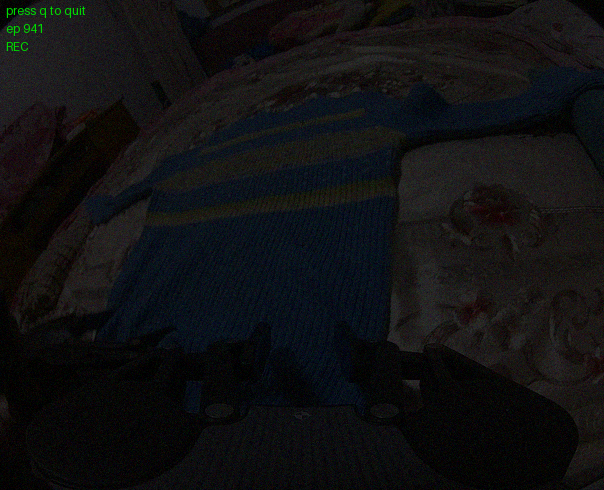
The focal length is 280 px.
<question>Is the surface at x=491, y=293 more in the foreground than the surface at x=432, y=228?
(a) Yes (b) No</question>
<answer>(a)</answer>
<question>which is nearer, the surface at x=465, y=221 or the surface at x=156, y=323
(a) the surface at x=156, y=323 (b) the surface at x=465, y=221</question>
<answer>(b)</answer>
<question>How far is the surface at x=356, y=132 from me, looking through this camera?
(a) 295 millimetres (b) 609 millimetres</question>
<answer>(a)</answer>
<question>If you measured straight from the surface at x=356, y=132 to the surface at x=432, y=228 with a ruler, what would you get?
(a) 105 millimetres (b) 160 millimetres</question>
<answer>(b)</answer>
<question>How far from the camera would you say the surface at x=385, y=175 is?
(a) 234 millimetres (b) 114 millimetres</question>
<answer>(a)</answer>
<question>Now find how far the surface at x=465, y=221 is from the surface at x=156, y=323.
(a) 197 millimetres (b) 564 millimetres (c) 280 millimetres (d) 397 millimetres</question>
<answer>(c)</answer>
